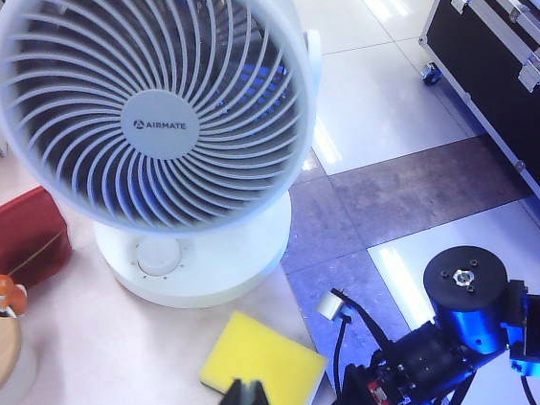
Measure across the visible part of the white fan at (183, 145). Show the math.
Actual size ≈ 18.4 cm
Edges: (11, 145), (309, 145)
Size in the image = 309 - 11 = 298 px
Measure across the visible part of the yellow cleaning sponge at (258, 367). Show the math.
Actual size ≈ 10.2 cm
Edges: (215, 344), (313, 398)
Size in the image = √((313 - 215)² + (398 - 344)²) = 112 px
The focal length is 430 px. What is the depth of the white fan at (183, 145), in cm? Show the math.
Distance = focal length × actual size / size in the image = 430 × 18.4 / 298 = 26.6 cm
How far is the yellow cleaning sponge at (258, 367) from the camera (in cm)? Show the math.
Distance = focal length × actual size / size in the image = 430 × 10.2 / 112 = 39.2 cm
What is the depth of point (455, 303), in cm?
33.6
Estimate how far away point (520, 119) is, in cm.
143.8
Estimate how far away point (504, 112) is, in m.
1.499
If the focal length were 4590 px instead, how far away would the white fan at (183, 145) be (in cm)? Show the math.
Distance = focal length × actual size / size in the image = 4590 × 18.4 / 298 = 283.4 cm
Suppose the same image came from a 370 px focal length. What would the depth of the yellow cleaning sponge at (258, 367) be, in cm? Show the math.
Distance = focal length × actual size / size in the image = 370 × 10.2 / 112 = 33.7 cm
